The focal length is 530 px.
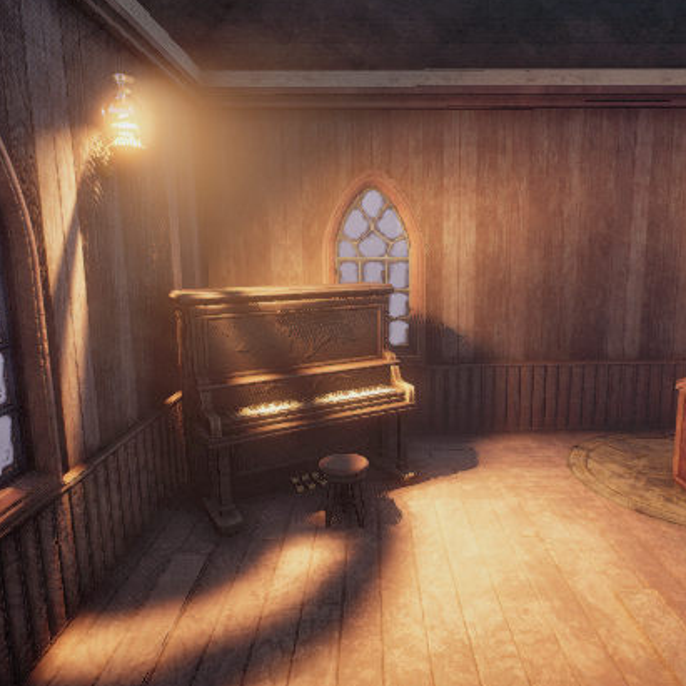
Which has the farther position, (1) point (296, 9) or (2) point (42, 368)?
(1) point (296, 9)

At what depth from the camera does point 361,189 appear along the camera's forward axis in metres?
6.01

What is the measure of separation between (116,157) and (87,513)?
2405 mm

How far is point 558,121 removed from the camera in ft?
19.1

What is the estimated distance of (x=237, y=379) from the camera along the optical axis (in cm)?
458

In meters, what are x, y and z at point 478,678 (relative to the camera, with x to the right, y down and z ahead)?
(0.71, 1.74, 2.74)

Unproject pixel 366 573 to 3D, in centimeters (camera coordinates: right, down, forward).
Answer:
(18, 159, 370)

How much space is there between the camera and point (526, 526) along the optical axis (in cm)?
420

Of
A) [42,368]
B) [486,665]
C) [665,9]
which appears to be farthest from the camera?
[665,9]

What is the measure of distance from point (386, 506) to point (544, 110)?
181 inches

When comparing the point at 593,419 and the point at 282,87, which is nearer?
the point at 282,87

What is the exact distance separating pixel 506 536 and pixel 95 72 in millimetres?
4489

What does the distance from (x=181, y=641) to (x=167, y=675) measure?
244 mm

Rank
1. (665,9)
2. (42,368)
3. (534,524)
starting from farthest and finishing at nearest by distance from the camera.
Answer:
(665,9) > (534,524) > (42,368)

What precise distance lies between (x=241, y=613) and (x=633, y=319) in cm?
533

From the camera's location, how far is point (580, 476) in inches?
198

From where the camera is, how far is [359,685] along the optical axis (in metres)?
2.75

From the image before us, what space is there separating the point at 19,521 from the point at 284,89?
4.84 meters

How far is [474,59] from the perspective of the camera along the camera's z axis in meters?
5.80

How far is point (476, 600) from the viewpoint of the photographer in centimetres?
335

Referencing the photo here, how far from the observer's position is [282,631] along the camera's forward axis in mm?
3176

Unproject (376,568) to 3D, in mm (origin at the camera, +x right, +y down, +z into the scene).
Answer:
(250, 1576, 3748)
